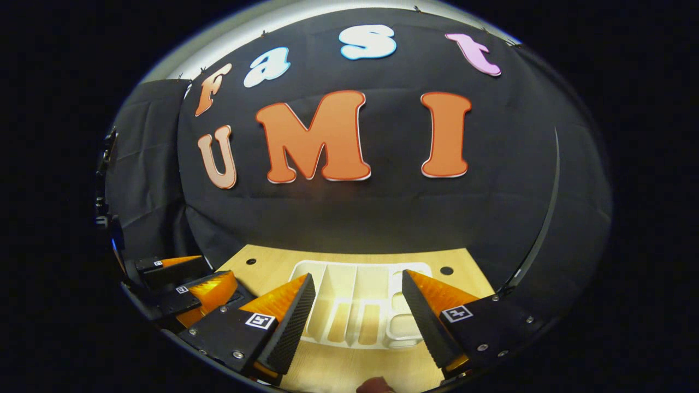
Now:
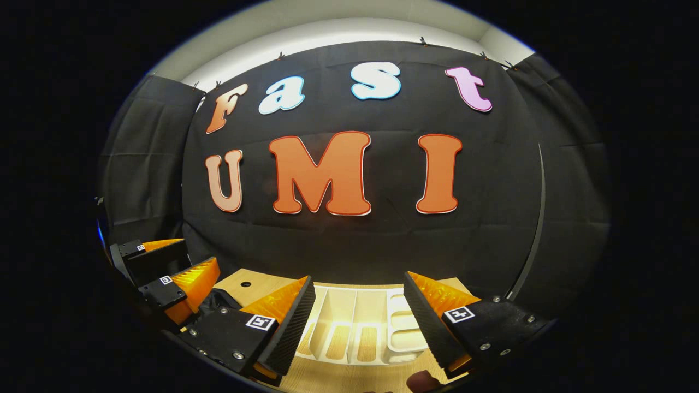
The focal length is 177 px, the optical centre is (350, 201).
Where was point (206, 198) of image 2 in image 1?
[204, 179]
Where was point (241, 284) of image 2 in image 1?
[247, 261]
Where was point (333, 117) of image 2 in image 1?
[322, 78]
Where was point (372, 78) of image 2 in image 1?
[363, 40]
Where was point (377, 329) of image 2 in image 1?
[379, 307]
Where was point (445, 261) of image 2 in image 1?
[455, 229]
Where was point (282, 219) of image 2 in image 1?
[278, 190]
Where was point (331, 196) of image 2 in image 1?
[326, 160]
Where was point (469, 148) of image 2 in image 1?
[479, 109]
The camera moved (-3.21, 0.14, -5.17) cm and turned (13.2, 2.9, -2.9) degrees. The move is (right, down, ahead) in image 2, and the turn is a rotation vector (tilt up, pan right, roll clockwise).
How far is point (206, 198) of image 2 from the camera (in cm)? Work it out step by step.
In image 1: (204, 179)
Lens distortion: too large to triangulate
Depth: about 72.2 cm
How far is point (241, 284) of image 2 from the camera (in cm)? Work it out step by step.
In image 1: (247, 261)
Lens distortion: too large to triangulate
Depth: about 64.6 cm
